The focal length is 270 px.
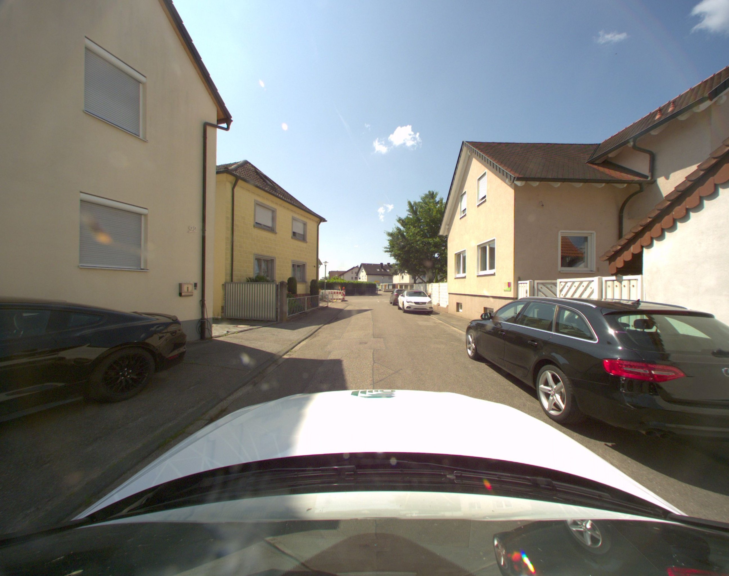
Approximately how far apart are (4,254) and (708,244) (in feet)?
33.2

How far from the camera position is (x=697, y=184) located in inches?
143

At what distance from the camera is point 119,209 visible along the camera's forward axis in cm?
578

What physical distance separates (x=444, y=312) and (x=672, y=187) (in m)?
13.8

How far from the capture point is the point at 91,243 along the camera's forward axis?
17.6 feet

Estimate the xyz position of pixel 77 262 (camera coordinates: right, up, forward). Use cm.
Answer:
(-541, 44, 505)

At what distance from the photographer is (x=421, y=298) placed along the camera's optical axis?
16850mm

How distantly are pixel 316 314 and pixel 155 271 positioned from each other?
370 inches

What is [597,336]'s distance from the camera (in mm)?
2789

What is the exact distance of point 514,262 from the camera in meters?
9.45

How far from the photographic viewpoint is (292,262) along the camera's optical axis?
17.9m

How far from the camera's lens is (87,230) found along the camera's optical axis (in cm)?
530

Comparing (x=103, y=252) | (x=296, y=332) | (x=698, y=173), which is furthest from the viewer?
(x=296, y=332)

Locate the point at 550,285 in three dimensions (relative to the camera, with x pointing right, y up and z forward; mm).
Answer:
(5324, 41, 8023)

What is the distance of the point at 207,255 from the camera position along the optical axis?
7.67m

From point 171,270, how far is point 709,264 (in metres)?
9.81

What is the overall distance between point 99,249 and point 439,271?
24.0m

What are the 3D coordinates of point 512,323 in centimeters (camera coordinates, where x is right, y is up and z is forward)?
(230, -59, 440)

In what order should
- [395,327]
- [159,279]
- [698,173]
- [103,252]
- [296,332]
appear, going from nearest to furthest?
[698,173], [103,252], [159,279], [296,332], [395,327]

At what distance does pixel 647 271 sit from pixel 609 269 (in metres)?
0.74

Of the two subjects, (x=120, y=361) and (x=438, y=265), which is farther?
(x=438, y=265)

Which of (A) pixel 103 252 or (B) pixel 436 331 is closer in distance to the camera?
(A) pixel 103 252

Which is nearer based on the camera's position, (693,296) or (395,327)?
(693,296)
